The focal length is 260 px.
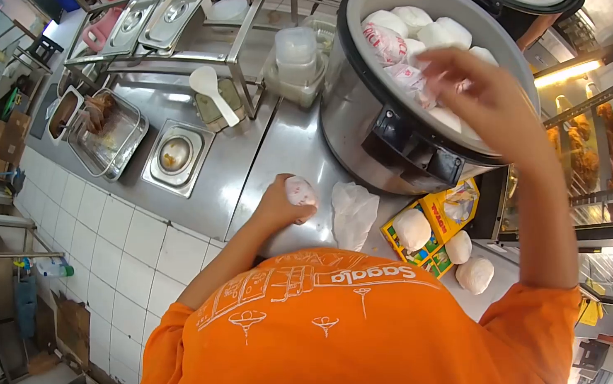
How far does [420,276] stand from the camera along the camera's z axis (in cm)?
20.7

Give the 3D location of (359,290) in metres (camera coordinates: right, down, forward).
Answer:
(0.044, 0.082, 0.199)

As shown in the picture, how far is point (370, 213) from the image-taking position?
53.9 centimetres

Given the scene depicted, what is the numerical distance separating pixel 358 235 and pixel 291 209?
0.530ft

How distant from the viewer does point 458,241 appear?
1.677 ft

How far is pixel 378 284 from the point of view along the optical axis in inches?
7.92

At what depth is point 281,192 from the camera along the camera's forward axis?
48.9 centimetres

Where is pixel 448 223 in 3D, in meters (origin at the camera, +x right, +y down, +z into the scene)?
(0.333, 0.070, 0.527)

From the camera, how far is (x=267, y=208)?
0.46m

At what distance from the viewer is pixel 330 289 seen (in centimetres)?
20.5

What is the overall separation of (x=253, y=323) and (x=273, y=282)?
0.149ft

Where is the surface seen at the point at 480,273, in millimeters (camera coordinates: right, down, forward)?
(415, 185, 477)

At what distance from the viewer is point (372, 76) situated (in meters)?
0.27

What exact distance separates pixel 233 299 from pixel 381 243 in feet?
1.44

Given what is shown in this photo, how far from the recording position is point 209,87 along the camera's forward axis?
514 millimetres
